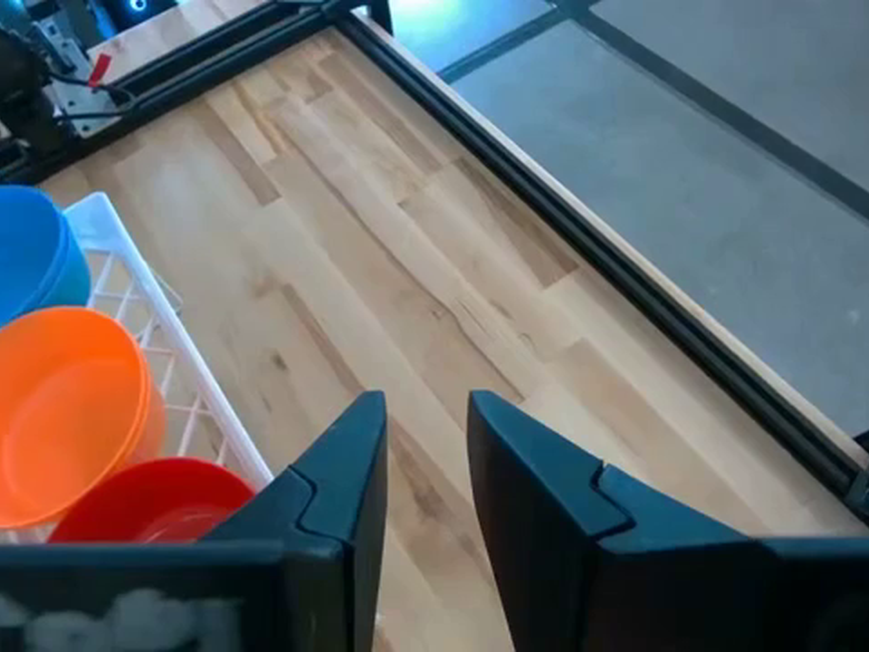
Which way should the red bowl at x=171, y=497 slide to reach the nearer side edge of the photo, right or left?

Left

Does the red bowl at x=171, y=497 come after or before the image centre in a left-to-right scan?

Before

